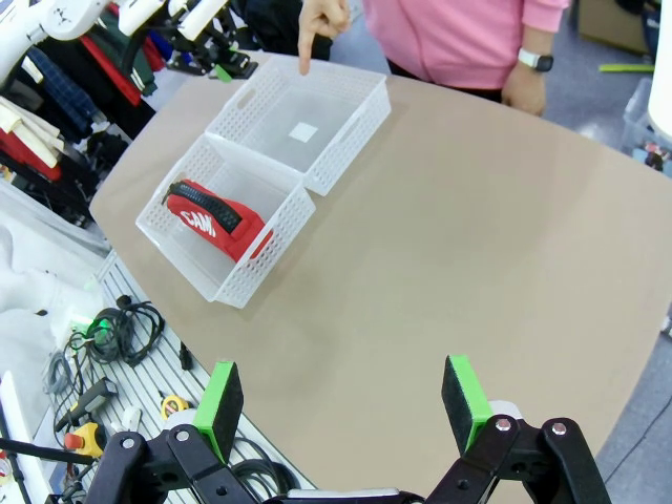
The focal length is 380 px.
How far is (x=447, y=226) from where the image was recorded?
1.604 ft

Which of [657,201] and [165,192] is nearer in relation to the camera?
[657,201]

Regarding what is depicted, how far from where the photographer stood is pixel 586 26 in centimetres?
149.5

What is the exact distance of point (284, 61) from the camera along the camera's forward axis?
68.4cm

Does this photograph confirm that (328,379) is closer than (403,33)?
Yes

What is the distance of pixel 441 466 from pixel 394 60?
73.3cm

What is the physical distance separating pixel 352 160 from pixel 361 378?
33.6 cm

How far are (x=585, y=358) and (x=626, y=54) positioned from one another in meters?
2.13

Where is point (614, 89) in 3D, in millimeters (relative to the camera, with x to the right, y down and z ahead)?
(1382, -843, 1395)

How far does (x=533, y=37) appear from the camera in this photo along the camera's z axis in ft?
1.59

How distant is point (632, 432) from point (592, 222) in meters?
1.04

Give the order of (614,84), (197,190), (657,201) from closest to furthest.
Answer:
1. (657,201)
2. (197,190)
3. (614,84)

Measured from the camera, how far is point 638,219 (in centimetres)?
38.2

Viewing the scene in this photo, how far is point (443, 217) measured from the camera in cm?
49.5

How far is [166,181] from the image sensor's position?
65.7cm

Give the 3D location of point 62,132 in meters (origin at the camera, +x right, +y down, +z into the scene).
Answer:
(-1.431, -0.663, 1.554)

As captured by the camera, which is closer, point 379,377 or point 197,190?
point 379,377

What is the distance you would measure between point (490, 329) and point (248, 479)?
46.5 cm

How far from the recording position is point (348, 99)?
65.5 cm

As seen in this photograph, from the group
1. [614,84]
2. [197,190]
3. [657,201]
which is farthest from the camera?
[614,84]

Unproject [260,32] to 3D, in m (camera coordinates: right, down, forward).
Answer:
(-0.428, -1.292, 1.875)

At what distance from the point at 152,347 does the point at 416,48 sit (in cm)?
84.0

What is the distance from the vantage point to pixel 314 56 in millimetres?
2025
